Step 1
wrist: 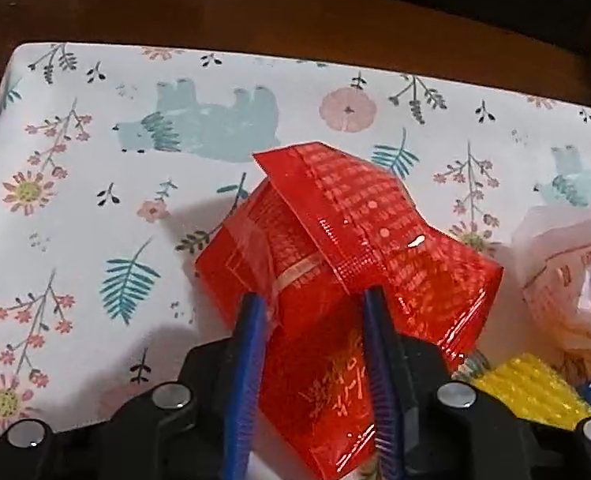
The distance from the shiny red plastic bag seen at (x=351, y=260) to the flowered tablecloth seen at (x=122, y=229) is 8.6 cm.
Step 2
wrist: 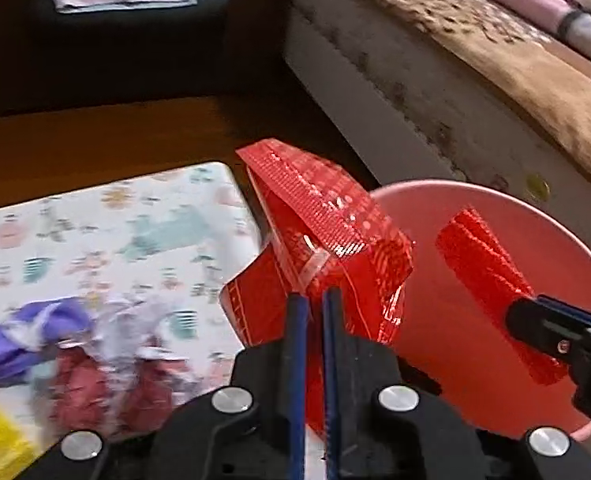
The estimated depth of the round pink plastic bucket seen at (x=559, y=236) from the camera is 34.2 cm.
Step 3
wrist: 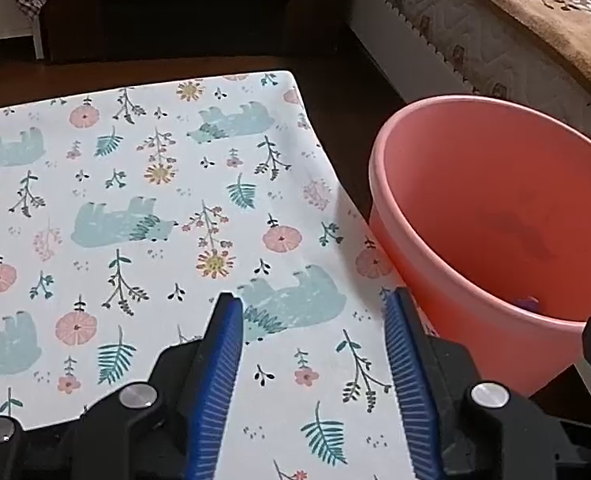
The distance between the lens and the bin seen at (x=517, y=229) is 42.1 cm.
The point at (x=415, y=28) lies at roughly 102.1 cm from the camera.
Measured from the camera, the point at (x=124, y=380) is 21.8 cm away.
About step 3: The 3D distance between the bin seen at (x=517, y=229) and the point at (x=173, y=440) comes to 41.4 cm.
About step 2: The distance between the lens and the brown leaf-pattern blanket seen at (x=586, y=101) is 58.7 cm.
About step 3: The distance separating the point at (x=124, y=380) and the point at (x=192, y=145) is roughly 18.1 cm.
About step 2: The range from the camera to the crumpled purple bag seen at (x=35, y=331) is 23.7 cm.
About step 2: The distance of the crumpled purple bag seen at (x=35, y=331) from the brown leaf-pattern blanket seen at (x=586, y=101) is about 70.4 cm.
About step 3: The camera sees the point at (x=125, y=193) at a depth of 30.0 cm.
